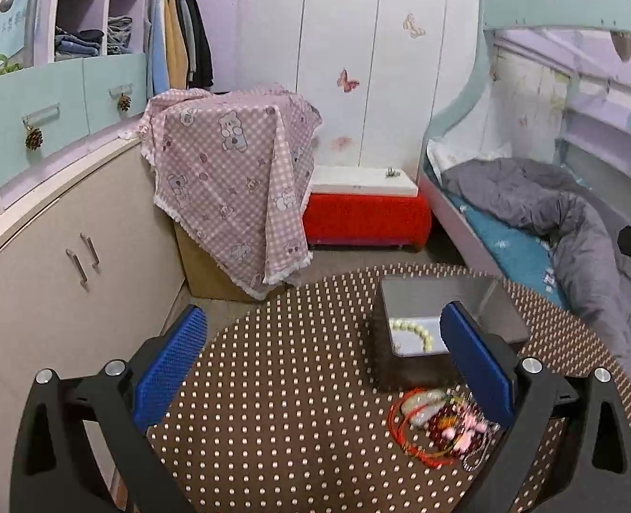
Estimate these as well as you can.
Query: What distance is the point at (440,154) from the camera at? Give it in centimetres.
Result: 145.1cm
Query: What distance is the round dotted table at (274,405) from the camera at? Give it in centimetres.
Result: 23.6cm
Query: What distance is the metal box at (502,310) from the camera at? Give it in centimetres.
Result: 26.5cm
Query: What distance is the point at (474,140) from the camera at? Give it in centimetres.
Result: 151.9cm
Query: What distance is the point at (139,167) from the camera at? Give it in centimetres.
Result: 78.7cm
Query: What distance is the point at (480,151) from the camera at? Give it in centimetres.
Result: 153.9cm
